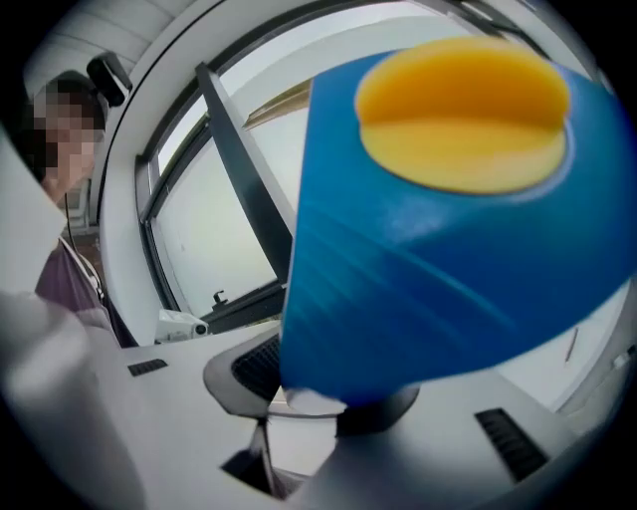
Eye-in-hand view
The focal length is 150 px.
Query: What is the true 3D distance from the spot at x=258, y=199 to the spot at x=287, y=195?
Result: About 118 mm, straight-line.
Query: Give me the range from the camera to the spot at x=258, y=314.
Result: Roughly 490 mm.
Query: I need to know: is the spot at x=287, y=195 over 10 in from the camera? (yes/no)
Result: Yes
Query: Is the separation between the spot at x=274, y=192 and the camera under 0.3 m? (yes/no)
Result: No
